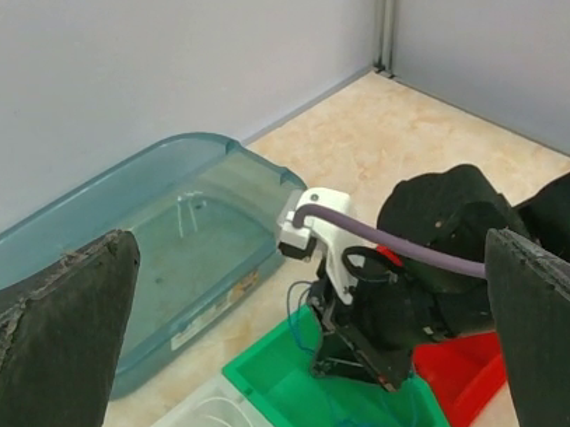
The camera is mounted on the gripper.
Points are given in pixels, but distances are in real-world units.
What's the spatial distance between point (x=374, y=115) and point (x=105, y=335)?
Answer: About 34.8 in, straight-line.
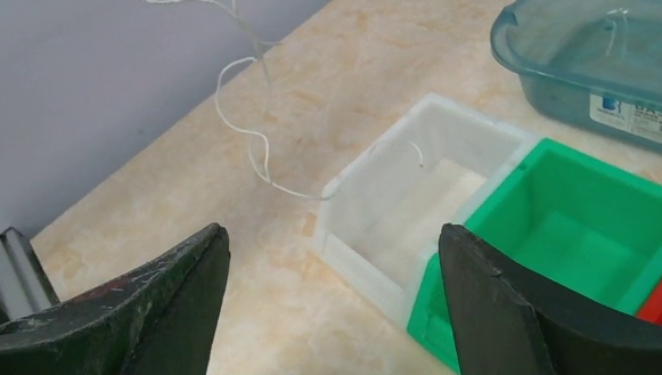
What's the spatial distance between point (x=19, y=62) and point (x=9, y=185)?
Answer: About 6.4 in, straight-line.
